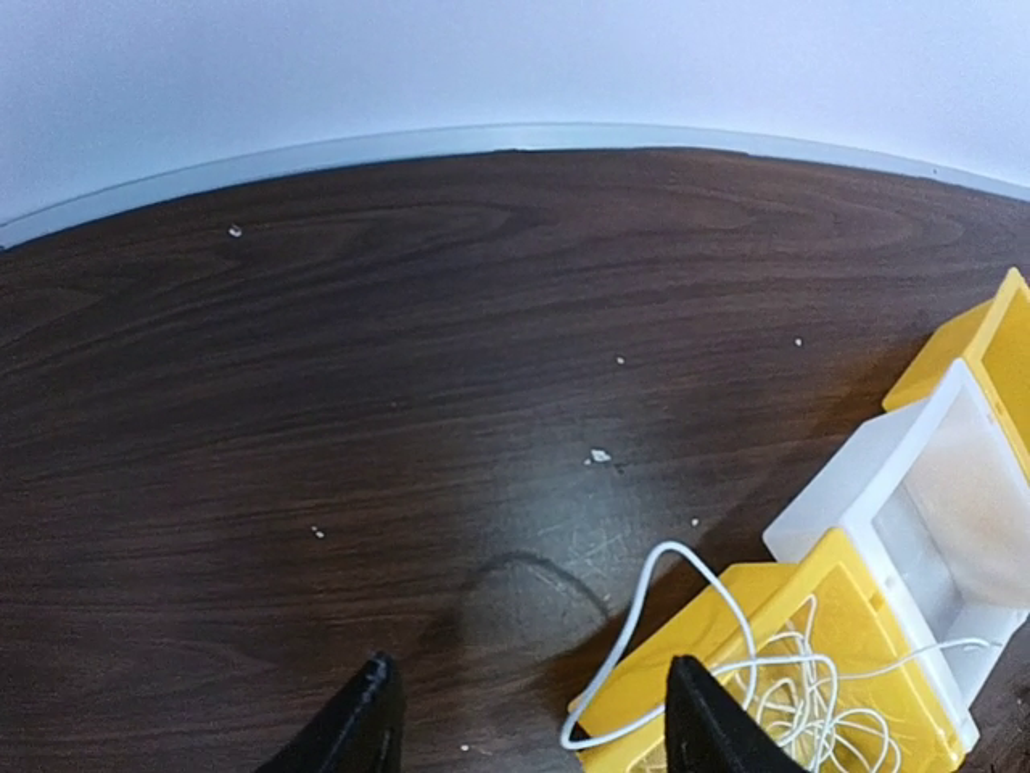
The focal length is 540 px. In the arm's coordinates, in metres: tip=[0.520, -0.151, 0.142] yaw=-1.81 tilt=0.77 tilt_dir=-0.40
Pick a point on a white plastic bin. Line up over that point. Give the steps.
White plastic bin: pixel (927, 490)
Spot straight below the gripper: (485, 627)
Error right in the picture ~ 0.245 m
Error up in the picture ~ 0.056 m
Picture right, in the arm's axes = (cos(yaw), sin(yaw)) = (cos(-1.81), sin(-1.81)) = (-0.237, -0.972)
Picture up, in the arm's axes = (-sin(yaw), cos(yaw)) = (0.972, -0.237)
Move = error right * picture right + error up * picture up = 0.245 * (-0.237, -0.972) + 0.056 * (0.972, -0.237) = (-0.004, -0.251) m
Goal = tip + move = (0.520, -0.151) + (-0.004, -0.251) = (0.516, -0.402) m
Distance to move = sqrt((-0.004)**2 + (-0.251)**2) = 0.251 m
Lined up to begin with (within 0.02 m)? 0.251 >= 0.02, so no
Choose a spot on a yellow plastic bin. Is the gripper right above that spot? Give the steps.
Yellow plastic bin: pixel (856, 632)
Spot straight below the gripper: (485, 627)
Error right in the picture ~ 0.139 m
Error up in the picture ~ -0.007 m
Picture right, in the arm's axes = (cos(yaw), sin(yaw)) = (cos(-1.81), sin(-1.81)) = (-0.237, -0.972)
Picture up, in the arm's axes = (-sin(yaw), cos(yaw)) = (0.972, -0.237)
Move = error right * picture right + error up * picture up = 0.139 * (-0.237, -0.972) + (-0.007) * (0.972, -0.237) = (-0.040, -0.133) m
Goal = tip + move = (0.520, -0.151) + (-0.040, -0.133) = (0.480, -0.284) m
Distance to move = sqrt((-0.040)**2 + (-0.133)**2) = 0.139 m
Lined up (within 0.02 m)? 0.139 >= 0.02, so no
